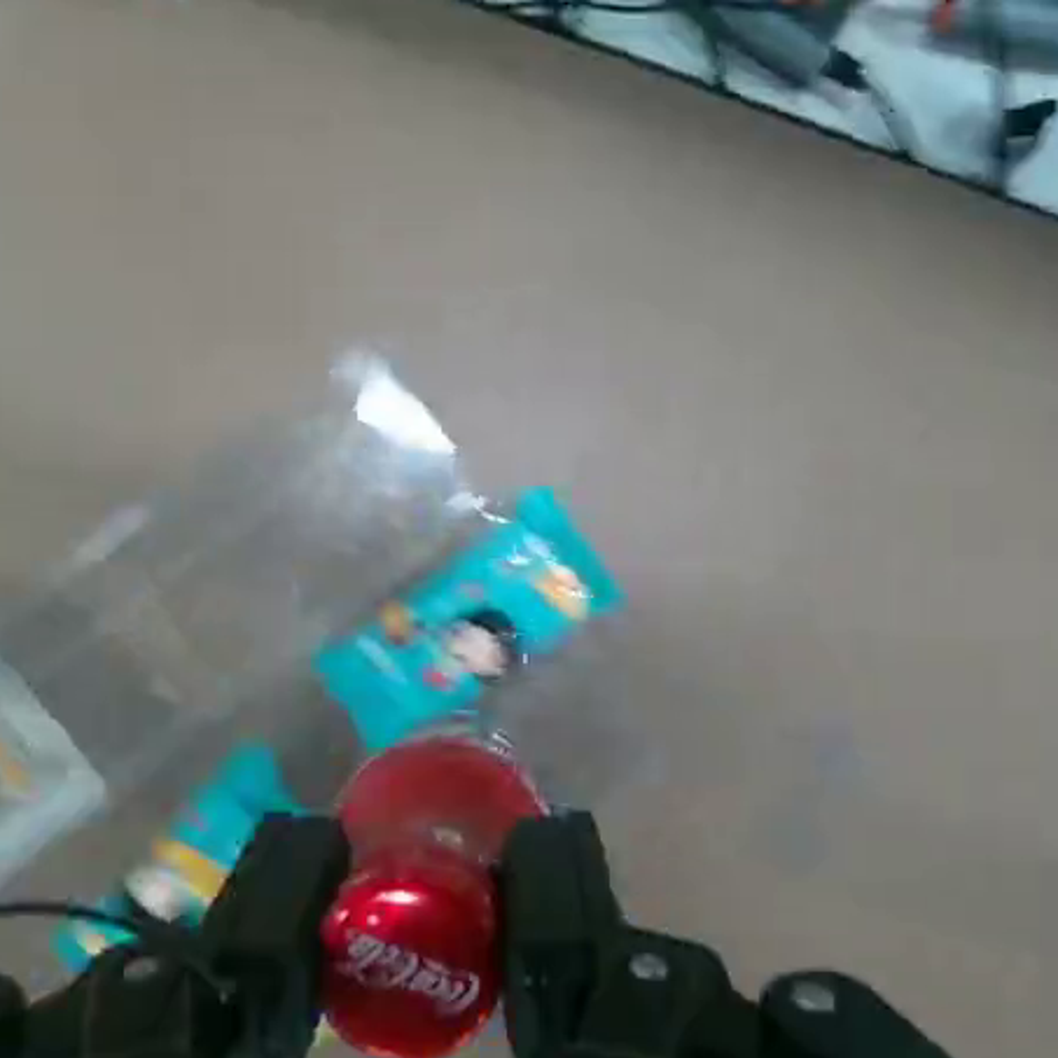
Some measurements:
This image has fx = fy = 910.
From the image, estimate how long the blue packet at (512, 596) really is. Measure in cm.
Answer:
12.0 centimetres
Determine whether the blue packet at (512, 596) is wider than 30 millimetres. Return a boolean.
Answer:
true
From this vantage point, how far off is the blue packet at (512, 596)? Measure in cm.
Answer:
36.2 centimetres
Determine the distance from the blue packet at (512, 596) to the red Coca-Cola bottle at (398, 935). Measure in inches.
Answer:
9.8 inches
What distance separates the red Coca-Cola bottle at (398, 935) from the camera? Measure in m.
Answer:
0.116 metres
